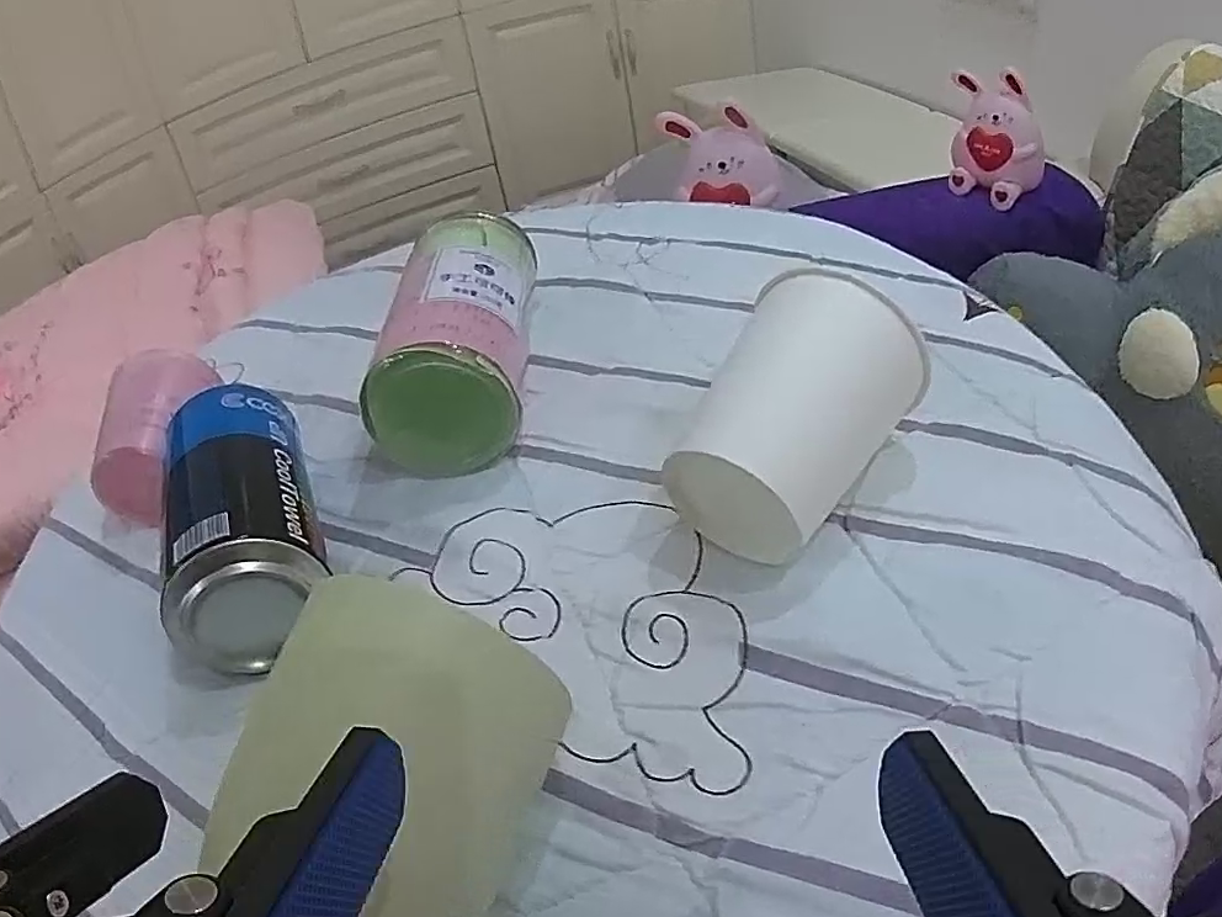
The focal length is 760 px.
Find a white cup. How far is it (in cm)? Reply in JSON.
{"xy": [825, 365], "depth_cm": 23.3}
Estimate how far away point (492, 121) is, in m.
1.739
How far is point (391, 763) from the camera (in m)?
0.114
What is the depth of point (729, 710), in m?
0.218
